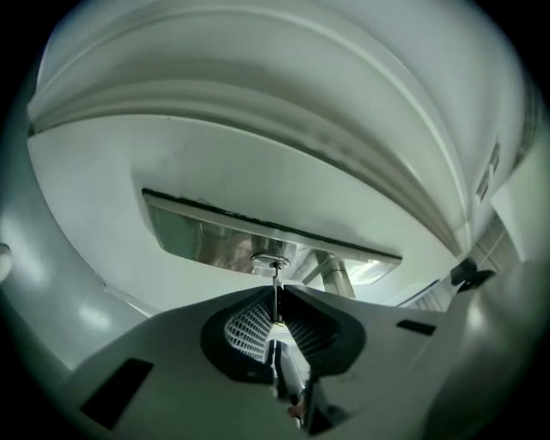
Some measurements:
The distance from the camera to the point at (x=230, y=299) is 7.4 cm.
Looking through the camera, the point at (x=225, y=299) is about 7.3 cm away.
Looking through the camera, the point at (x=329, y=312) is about 5.9 cm away.
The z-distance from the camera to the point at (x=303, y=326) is 7.9 cm.
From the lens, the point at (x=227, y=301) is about 7.1 cm away.
